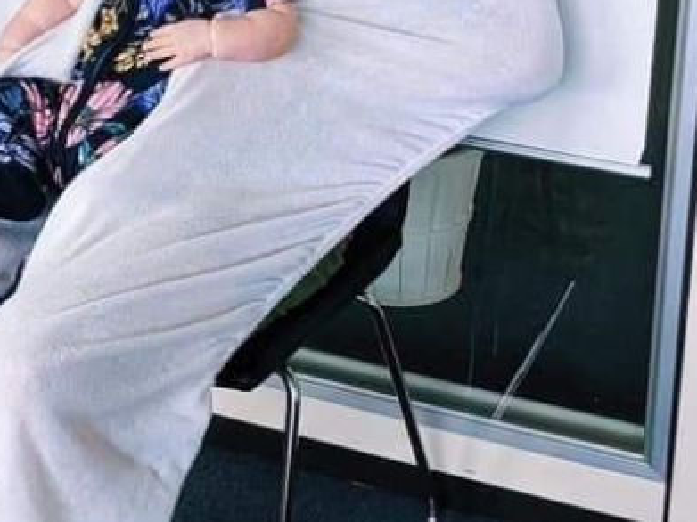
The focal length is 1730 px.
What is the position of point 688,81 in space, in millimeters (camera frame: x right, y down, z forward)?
(371, -197, 1926)

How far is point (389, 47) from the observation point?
1.75 meters

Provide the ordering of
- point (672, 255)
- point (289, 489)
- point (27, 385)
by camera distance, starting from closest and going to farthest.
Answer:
point (27, 385), point (289, 489), point (672, 255)

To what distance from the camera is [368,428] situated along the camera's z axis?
2.26 meters

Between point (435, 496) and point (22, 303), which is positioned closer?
point (22, 303)

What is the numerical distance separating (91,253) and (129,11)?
0.33 metres

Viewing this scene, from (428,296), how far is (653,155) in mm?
338

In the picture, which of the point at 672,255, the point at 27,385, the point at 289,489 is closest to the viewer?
the point at 27,385

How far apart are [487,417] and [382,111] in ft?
1.99

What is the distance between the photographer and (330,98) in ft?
5.58

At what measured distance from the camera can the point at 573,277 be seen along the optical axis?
2098 mm

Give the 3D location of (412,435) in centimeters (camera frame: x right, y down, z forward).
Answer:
(8, 21, 206)

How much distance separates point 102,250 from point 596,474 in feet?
2.87

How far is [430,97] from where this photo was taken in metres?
1.76

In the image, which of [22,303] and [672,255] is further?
[672,255]

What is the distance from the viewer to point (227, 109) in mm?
1639

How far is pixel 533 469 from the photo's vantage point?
2.20m

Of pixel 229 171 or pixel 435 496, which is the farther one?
pixel 435 496

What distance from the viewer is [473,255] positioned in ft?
6.97

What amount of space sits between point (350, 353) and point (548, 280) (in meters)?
0.30

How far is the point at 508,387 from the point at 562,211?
257 millimetres

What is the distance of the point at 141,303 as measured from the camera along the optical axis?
1488mm

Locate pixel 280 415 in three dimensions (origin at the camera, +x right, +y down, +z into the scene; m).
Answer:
(-0.09, 0.21, 2.32)
